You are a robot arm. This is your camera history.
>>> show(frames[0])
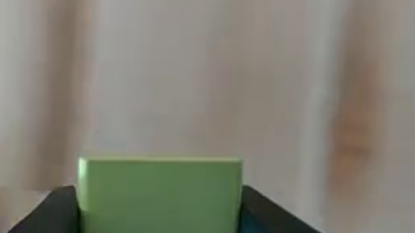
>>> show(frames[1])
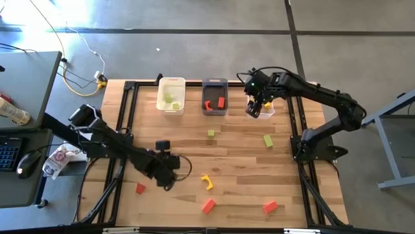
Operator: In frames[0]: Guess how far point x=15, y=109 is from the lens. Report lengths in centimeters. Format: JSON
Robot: {"result_cm": 19.9}
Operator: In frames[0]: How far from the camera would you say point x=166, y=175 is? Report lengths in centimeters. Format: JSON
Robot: {"result_cm": 9.4}
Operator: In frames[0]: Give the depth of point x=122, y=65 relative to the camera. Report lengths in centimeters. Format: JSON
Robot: {"result_cm": 19.3}
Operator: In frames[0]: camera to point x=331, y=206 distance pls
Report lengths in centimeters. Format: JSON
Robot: {"result_cm": 18.8}
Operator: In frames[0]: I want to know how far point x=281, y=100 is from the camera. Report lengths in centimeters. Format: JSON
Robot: {"result_cm": 18.8}
